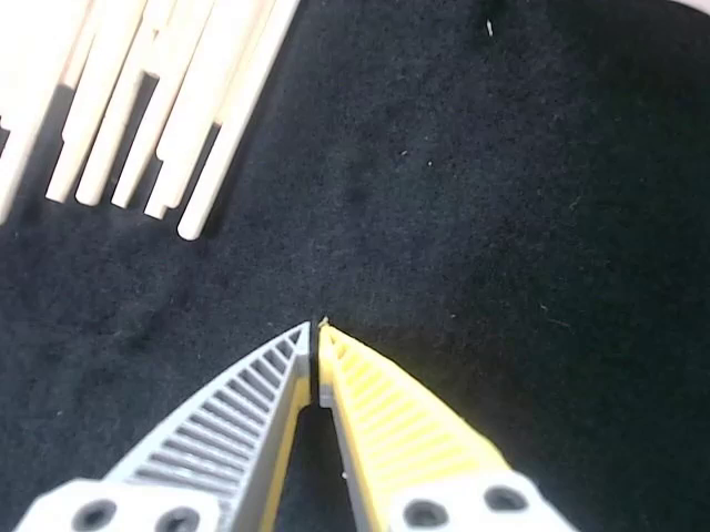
camera depth of the point at (384, 29) ... 15.1 centimetres
depth reading for the point at (40, 116) ... 16.5 centimetres
the point at (306, 169) camera distance ... 15.4 centimetres
